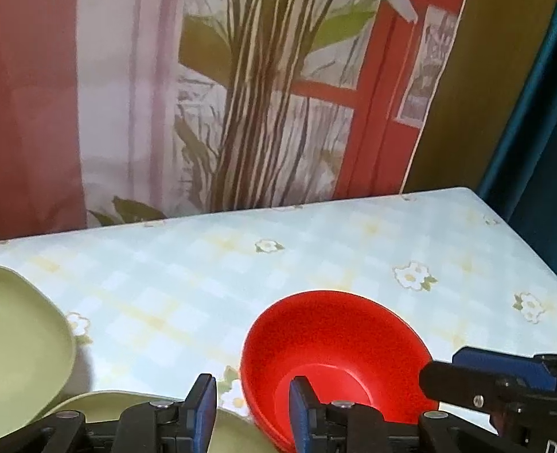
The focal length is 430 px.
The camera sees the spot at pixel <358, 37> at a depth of 0.386 metres.
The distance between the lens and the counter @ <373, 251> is 0.406 metres.
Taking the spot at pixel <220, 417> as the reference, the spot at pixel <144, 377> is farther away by 0.048 metres.
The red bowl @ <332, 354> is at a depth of 0.263 metres.
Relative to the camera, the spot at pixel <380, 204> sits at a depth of 0.483 metres.
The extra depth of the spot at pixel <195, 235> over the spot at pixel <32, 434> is 0.306 metres.
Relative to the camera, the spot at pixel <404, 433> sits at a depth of 0.087 metres.
